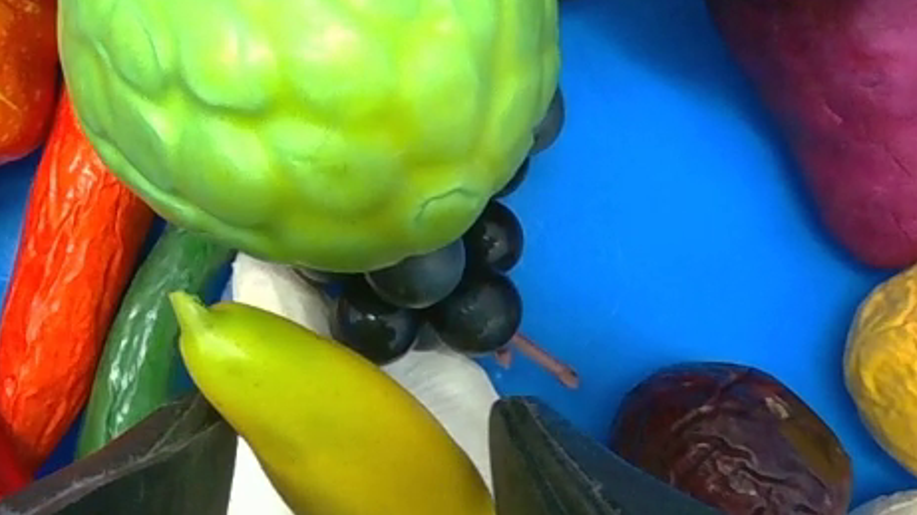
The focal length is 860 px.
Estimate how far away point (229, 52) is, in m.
0.098
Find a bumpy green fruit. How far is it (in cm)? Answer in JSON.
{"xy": [313, 30], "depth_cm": 9.6}
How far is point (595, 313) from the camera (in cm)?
21.4
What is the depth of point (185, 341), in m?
0.122
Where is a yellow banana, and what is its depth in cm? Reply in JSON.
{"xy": [382, 488], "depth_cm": 13.1}
